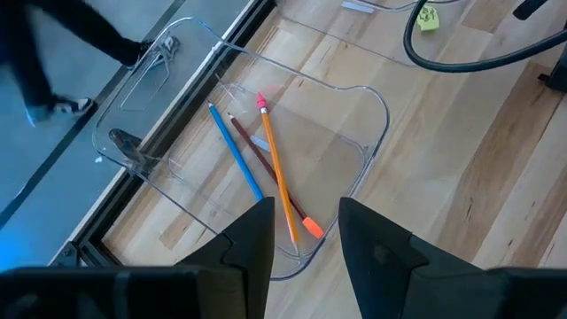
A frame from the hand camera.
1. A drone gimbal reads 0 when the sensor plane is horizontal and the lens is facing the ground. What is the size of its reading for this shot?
Approximately 23 deg.
